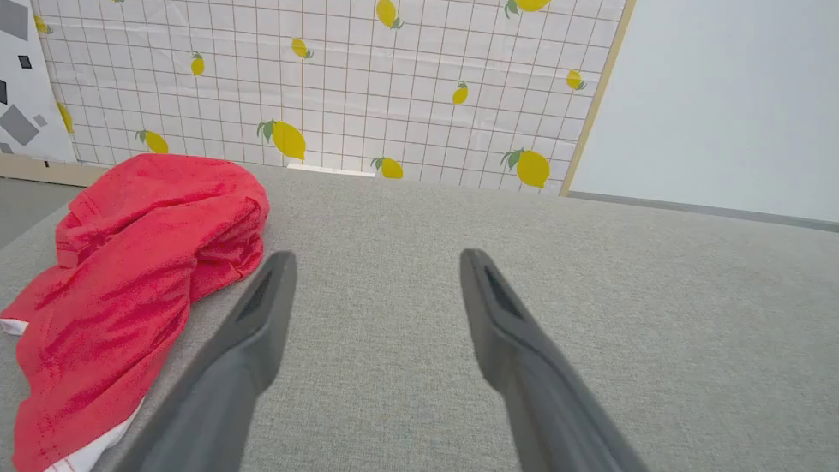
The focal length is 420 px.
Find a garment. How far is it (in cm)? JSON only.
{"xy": [158, 235], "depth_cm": 27.7}
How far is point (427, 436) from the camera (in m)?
0.23
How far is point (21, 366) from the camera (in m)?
0.24
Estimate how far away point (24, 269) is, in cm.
33.2
